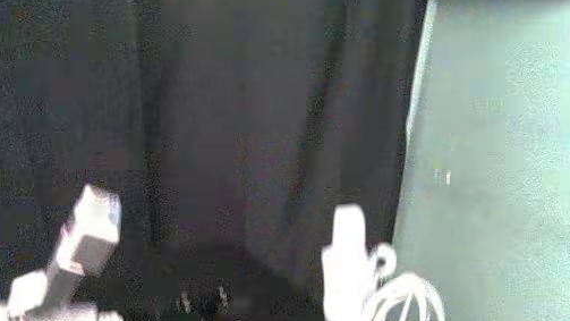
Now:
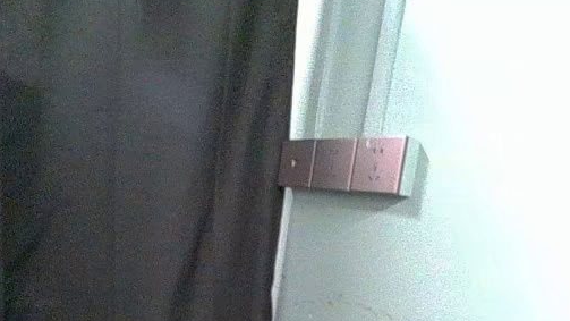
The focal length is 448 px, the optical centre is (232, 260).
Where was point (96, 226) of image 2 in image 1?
[226, 57]
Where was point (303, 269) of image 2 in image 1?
[444, 91]
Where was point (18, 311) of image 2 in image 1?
[158, 153]
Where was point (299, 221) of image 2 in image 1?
[442, 35]
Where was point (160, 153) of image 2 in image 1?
out of view
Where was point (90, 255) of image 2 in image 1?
[221, 91]
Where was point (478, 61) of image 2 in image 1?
out of view
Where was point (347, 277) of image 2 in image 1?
[503, 92]
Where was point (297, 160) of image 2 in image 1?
out of view
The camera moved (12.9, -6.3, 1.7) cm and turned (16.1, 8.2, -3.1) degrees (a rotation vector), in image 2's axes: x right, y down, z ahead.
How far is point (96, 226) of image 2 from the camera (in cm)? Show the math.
Match in image 1: (226, 57)
Lens distortion: small
Without the rotation = (226, 57) rotated by (-16.1, -8.2, 3.1) degrees = (171, 192)
Parallax in x = 171 - 96 = 75 px
Pixels from centre = 171 - 232 = -61 px
Depth = (focal length * move right - pixels from centre * move ahead) / parallax = (448 * 12.9 - (-61) * 1.7) / 75 = (5779.2 - (-103.7)) / 75 = 5882.9 / 75 = 78.4 cm
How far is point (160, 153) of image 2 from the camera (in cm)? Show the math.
Match in image 1: out of view, so can't triangulate
Estimated depth ~ 79.7 cm
